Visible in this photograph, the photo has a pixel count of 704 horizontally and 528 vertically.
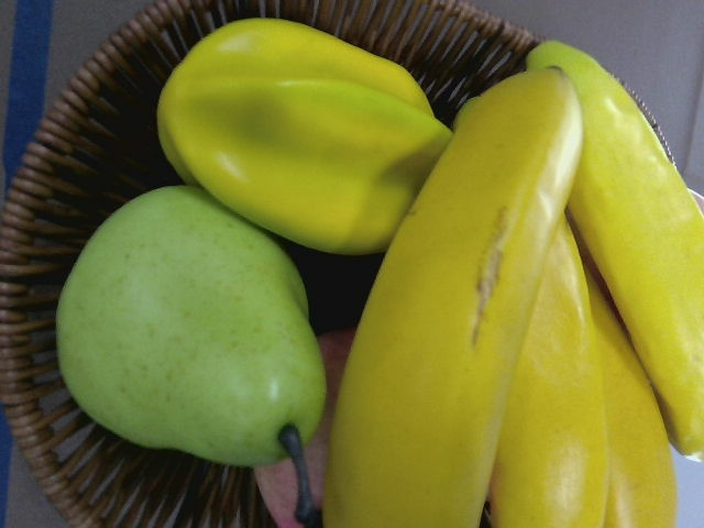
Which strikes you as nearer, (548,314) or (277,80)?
(277,80)

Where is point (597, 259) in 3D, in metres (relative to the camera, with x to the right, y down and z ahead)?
(0.088, -0.001, 0.182)

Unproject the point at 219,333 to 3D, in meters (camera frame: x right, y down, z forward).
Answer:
(-0.032, 0.017, 0.124)

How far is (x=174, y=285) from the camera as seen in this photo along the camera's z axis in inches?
5.03

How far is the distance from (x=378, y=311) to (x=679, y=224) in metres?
0.115

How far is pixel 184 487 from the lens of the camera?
186mm

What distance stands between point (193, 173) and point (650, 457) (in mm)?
179

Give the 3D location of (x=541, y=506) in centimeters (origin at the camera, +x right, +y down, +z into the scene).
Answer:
(5.5, 7.2, 14.8)

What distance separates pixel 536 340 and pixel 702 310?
0.217ft

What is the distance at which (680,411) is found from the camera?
7.14 inches

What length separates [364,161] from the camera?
0.498 feet

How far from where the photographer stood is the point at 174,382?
0.123 metres

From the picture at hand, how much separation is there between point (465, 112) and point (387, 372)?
0.302ft

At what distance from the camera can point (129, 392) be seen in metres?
0.128

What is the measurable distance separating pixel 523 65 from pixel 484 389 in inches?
5.82

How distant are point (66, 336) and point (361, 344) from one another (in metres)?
0.077

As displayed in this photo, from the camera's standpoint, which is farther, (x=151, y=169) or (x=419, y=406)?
(x=151, y=169)

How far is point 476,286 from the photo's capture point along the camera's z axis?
0.122m

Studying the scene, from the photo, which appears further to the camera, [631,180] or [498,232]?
[631,180]

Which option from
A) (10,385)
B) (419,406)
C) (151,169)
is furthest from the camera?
(151,169)

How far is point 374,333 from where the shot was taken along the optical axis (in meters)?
0.127

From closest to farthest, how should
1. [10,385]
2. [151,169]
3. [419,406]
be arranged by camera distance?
1. [419,406]
2. [10,385]
3. [151,169]

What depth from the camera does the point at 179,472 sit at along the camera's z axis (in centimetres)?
18.8
